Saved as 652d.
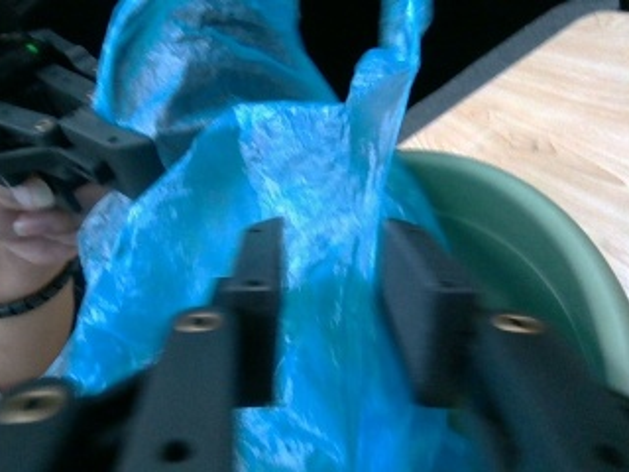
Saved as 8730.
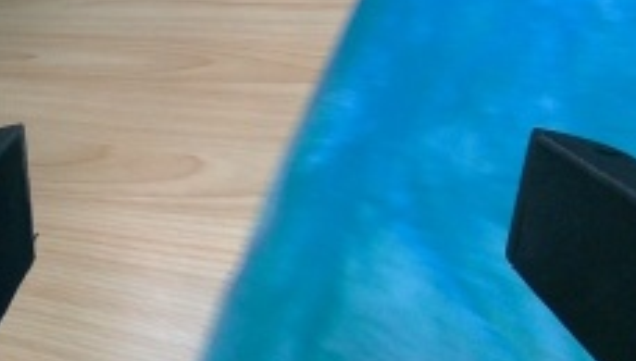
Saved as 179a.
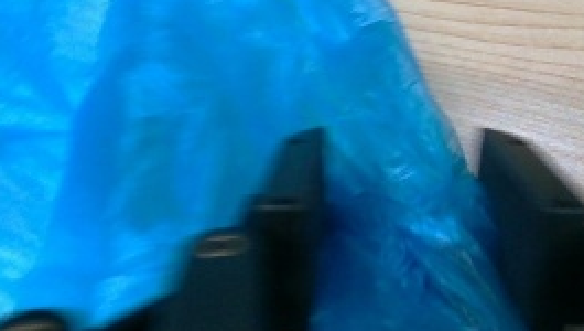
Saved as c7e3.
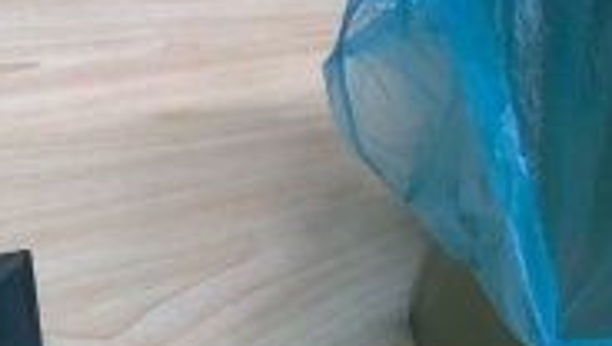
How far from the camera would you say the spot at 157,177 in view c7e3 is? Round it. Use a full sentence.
In camera coordinates, the spot at 157,177 in view c7e3 has a depth of 0.29 m.
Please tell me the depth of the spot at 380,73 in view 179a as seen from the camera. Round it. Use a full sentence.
The camera sees the spot at 380,73 in view 179a at a depth of 0.10 m.
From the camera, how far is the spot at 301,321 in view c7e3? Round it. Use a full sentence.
Seen from the camera, the spot at 301,321 in view c7e3 lies at a depth of 0.24 m.
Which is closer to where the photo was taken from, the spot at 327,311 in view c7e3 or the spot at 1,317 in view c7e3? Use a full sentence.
From the camera's viewpoint, the closer of the spot at 327,311 in view c7e3 and the spot at 1,317 in view c7e3 is the spot at 1,317 in view c7e3.
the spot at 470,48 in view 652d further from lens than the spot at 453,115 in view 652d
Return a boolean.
true
